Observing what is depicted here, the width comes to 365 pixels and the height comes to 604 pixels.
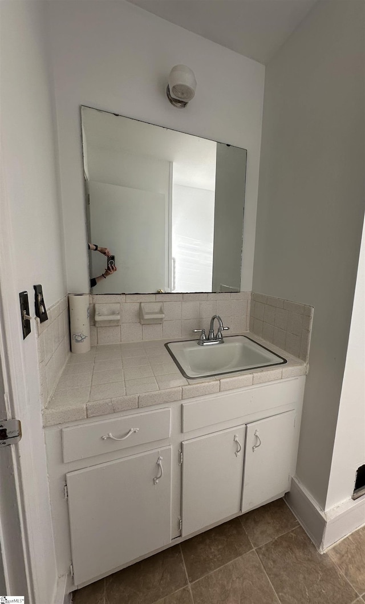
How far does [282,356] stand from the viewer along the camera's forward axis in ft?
3.96

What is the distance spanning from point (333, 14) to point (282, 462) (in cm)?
211

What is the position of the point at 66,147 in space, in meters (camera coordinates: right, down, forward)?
(-0.57, -0.76, 1.11)

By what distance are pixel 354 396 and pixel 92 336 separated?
1.34 metres

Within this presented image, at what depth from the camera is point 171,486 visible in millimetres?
922

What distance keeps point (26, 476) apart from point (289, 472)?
1260 mm

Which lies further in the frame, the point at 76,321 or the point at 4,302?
the point at 76,321

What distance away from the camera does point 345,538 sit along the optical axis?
3.64 feet

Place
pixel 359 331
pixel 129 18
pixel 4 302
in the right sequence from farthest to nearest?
pixel 129 18 → pixel 359 331 → pixel 4 302

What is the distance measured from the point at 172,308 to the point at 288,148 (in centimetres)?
110

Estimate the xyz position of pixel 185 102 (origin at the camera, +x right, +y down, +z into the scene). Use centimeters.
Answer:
(1, -108, 121)

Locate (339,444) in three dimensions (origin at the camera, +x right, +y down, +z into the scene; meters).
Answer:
(0.72, 0.65, 1.03)

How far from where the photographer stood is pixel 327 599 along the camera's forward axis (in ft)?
2.93

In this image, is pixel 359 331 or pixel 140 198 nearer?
pixel 359 331

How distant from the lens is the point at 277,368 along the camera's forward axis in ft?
3.47

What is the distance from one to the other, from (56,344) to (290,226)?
1.29 metres

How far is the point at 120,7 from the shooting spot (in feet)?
3.57

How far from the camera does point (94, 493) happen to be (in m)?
0.81

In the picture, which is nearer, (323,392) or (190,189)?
(323,392)

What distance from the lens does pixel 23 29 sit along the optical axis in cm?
67

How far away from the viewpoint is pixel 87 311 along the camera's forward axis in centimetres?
117

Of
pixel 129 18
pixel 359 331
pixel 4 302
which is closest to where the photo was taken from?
pixel 4 302

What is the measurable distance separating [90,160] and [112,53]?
0.52 meters
